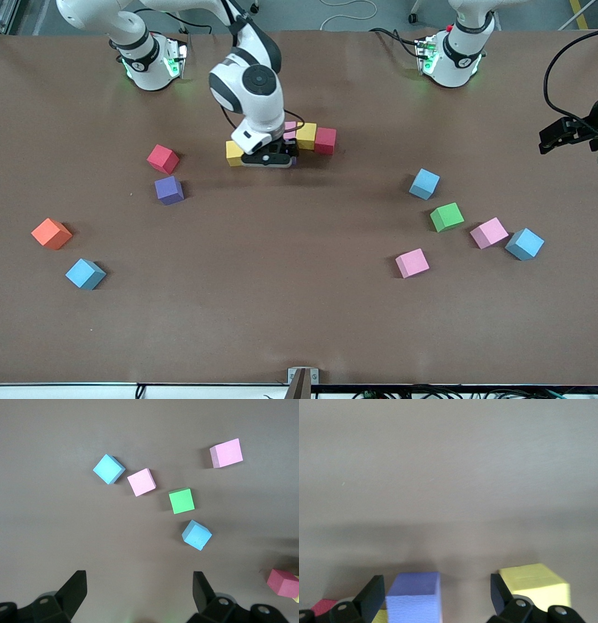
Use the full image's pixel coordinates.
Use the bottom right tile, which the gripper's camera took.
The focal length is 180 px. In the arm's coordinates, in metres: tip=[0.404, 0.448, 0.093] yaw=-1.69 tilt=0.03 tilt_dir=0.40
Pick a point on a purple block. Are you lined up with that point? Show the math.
Purple block: at (414, 598)
Spot straight below the gripper: (442, 547)
Error right in the image ~ -0.028 m
Error up in the image ~ -0.036 m
Image right, in the arm's axes = (cos(yaw), sin(yaw)) = (cos(-1.69), sin(-1.69)) = (-0.119, -0.993)
Image up, in the arm's axes = (-sin(yaw), cos(yaw)) = (0.993, -0.119)
Move = error right * image right + error up * image up = -0.028 * (-0.119, -0.993) + (-0.036) * (0.993, -0.119) = (-0.032, 0.032) m
Target = tip + move = (0.404, 0.448) + (-0.032, 0.032) = (0.372, 0.480) m
Length of the move = sqrt((-0.032)**2 + 0.032**2) = 0.045 m
Lined up (within 0.02 m)? 0.045 >= 0.02, so no
